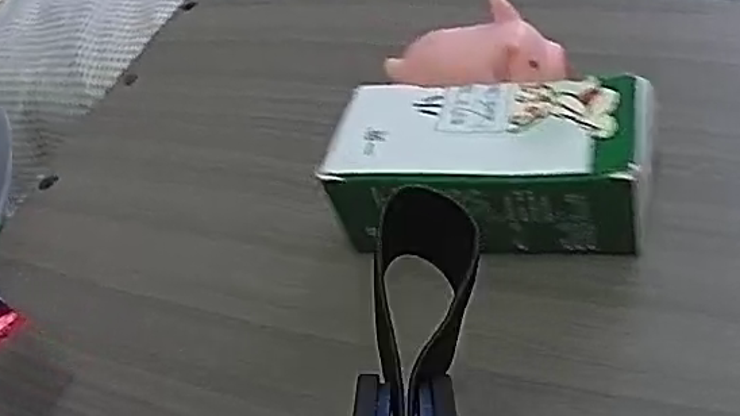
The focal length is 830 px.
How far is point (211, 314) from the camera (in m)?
0.224
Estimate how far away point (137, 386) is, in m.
0.213
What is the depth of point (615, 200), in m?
0.187
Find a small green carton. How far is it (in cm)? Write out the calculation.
Location: (547, 168)
Edge pixels: (322, 164), (650, 164)
Size in the image = 650 - 322 = 328 px
Actual size: about 8.0 cm
Depth = focal length * actual size / size in the image = 830 * 8.0 / 328 = 20.2 cm
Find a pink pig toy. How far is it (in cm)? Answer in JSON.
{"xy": [503, 52], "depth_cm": 22.6}
